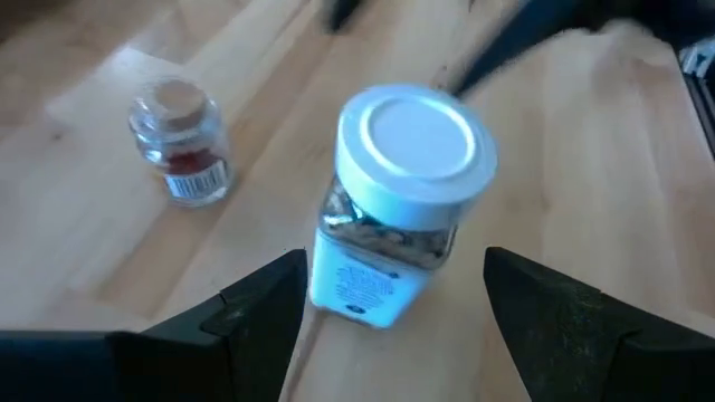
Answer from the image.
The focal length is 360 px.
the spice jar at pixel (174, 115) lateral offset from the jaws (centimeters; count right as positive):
-9
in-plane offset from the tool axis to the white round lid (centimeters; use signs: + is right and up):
(0, 4)
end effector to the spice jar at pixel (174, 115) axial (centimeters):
6
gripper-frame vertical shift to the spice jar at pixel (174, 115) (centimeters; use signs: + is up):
4
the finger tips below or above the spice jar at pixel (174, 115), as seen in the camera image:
below
